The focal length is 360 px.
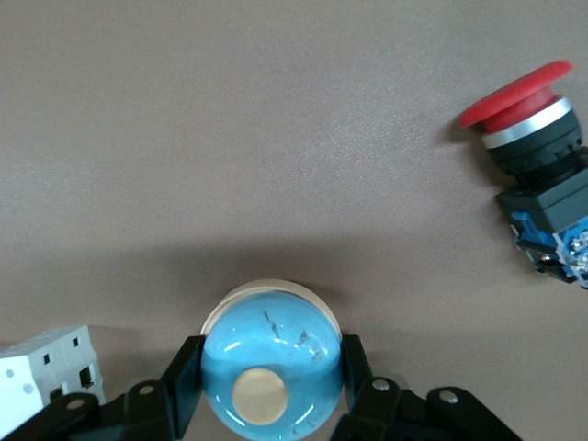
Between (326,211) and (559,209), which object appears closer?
(559,209)

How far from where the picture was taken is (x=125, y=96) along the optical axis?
0.525 ft

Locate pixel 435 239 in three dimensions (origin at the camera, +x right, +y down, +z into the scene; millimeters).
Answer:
(61, 8, 155)

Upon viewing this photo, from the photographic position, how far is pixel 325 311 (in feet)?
0.49

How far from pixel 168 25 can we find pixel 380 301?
0.509ft

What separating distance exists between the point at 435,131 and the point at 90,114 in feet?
0.51

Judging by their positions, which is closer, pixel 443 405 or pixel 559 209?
pixel 443 405

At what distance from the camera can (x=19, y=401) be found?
13.5 cm

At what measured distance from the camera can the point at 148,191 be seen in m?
0.16

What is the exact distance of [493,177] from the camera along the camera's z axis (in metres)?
0.15

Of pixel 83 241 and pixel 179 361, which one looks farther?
pixel 83 241

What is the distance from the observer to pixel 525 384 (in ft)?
0.52

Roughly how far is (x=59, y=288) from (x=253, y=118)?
0.401ft

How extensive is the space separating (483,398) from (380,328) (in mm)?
56

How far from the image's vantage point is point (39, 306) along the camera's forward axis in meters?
0.17

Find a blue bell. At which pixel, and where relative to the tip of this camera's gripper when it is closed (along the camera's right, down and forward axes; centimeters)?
(270, 363), offset (0.2, -1.0, -3.8)

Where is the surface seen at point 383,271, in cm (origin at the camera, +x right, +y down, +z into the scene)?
(3.9, 2.2, 15.8)

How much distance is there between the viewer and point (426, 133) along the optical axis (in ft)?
0.50
